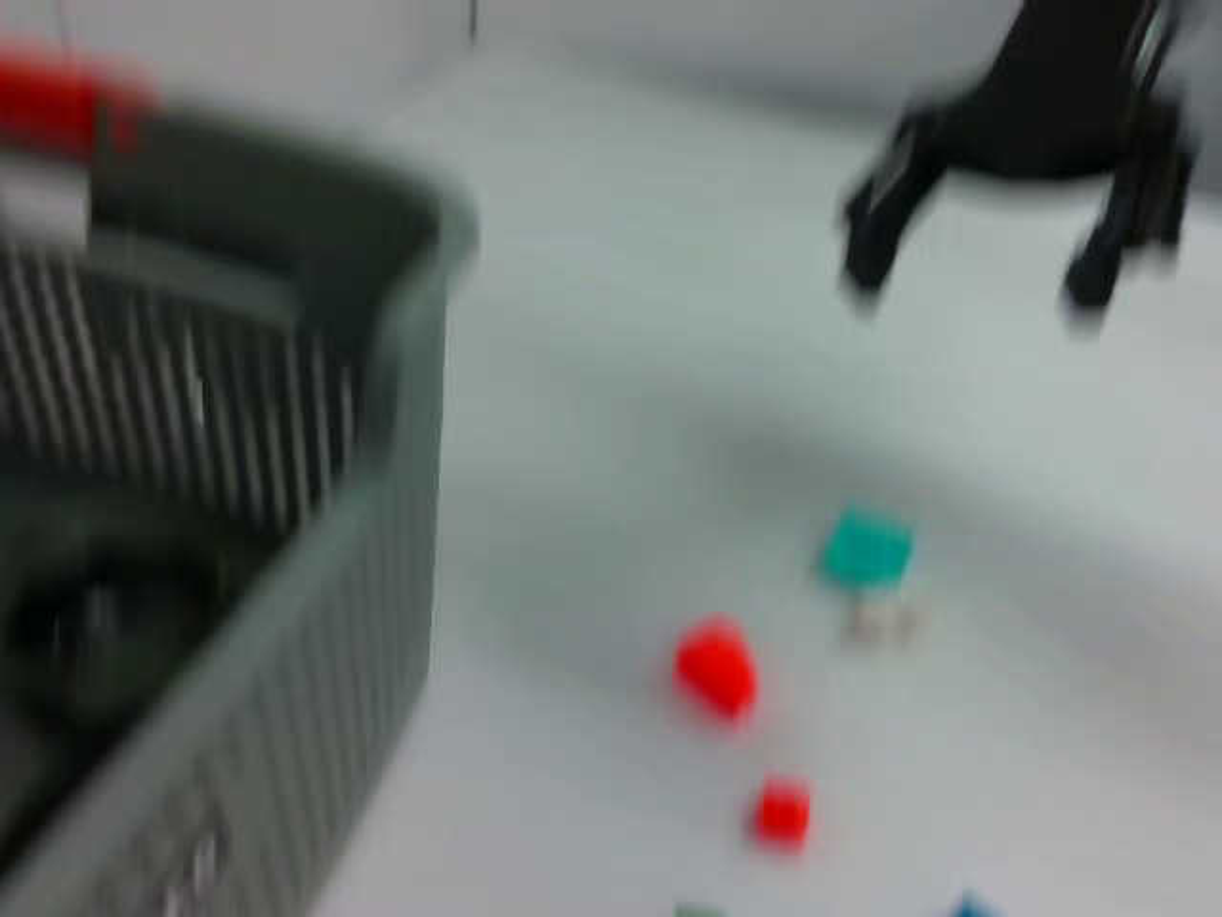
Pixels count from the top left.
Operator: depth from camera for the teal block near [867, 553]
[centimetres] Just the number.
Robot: 46.4
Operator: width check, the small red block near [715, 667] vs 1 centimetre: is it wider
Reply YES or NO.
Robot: YES
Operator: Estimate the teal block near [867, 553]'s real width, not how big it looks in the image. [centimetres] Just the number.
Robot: 3.1
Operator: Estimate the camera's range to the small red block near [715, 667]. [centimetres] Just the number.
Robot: 40.3
